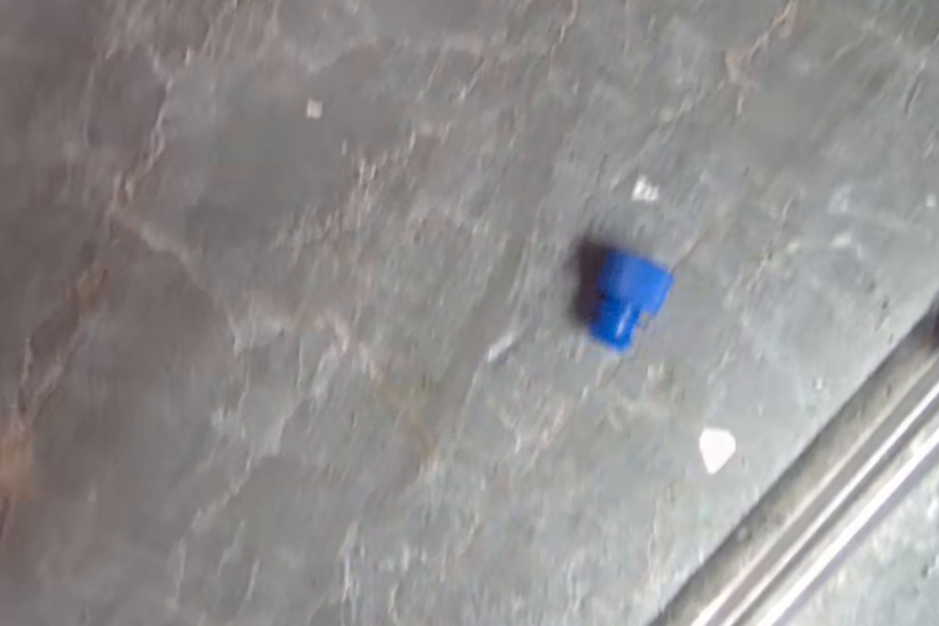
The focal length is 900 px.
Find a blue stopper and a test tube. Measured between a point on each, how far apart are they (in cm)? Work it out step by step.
Blue stopper: at (634, 285), depth ≈ 20.5 cm
Test tube: at (890, 434), depth ≈ 21.1 cm
Gap in the image plane ≈ 7.0 cm
Depth gap = 21.1 − 20.5 = 0.6 cm
Straight-line distance = √(gap in the image plane² + depth gap²) = √(7.0² + 0.6²) = 7.0 cm
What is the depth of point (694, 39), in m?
0.21
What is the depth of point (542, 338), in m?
0.21
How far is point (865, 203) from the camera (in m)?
0.21
